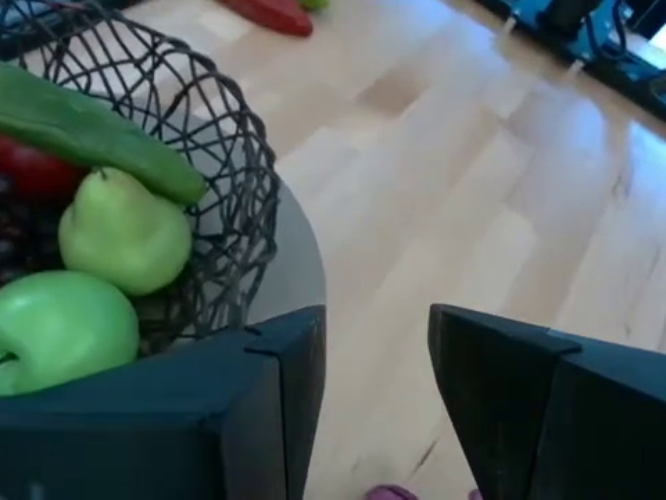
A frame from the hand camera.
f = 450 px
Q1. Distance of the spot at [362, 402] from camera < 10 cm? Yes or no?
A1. no

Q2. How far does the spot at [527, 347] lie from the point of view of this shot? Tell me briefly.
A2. Roughly 6.9 cm.

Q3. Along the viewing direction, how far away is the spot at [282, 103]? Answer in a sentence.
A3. The spot at [282, 103] sits about 45.6 cm away.

